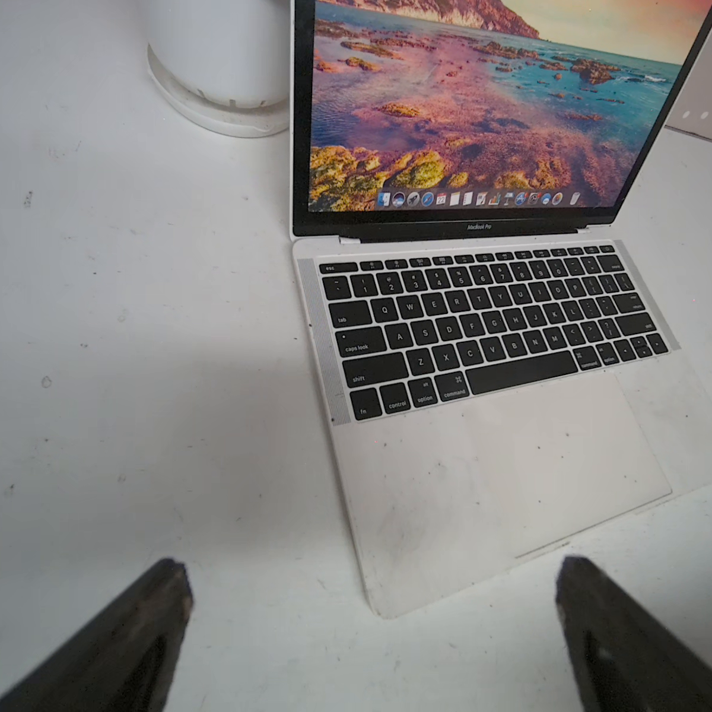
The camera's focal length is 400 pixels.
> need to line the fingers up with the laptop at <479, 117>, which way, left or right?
The laptop at <479, 117> is positioned to the gripper's right.
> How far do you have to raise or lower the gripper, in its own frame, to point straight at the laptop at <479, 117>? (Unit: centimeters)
The up/down move of the end effector in its own frame that lines it up with the laptop at <479, 117> is 9.6 cm up.
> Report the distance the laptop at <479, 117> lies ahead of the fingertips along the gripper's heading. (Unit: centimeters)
The gripper's remaining advance to be level with the laptop at <479, 117> is 22.6 cm.
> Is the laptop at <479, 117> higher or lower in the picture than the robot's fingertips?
The laptop at <479, 117> is higher in the picture.
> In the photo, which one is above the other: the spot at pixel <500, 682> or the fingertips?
The fingertips appear above the spot at pixel <500, 682> in the photo.
